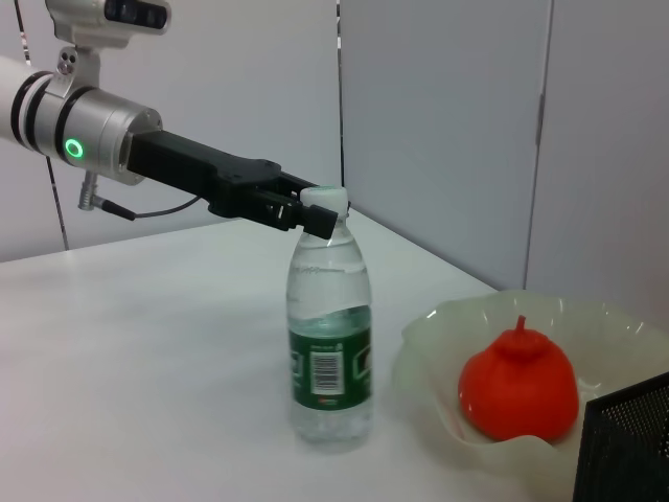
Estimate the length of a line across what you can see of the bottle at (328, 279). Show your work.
Real span ≈ 18.7 cm
Edges: (328, 187), (328, 442)
Span in the image = 442 − 187 = 255 px
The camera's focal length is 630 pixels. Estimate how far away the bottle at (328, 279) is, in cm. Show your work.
Depth = focal length × real span ÷ span in the image = 630 × 18.7 ÷ 255 = 46.2 cm
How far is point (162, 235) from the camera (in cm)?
86.4
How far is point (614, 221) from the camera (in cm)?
54.0
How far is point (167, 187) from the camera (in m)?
0.86
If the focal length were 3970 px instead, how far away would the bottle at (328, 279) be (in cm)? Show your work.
Depth = focal length × real span ÷ span in the image = 3970 × 18.7 ÷ 255 = 291.1 cm
